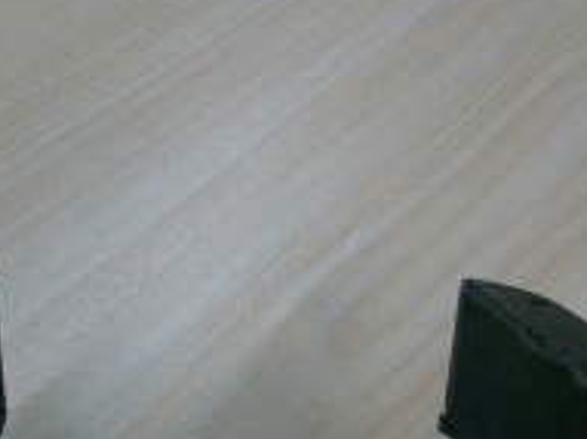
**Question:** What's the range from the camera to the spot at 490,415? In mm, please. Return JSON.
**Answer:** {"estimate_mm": 88}

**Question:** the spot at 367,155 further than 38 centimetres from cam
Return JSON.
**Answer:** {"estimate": false}

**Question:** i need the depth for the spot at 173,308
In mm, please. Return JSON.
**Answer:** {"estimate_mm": 127}

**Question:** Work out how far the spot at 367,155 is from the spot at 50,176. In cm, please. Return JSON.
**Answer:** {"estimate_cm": 7.0}

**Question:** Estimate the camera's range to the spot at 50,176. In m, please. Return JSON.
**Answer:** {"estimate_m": 0.134}

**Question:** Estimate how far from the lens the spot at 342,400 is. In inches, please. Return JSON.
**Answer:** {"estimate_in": 5.0}

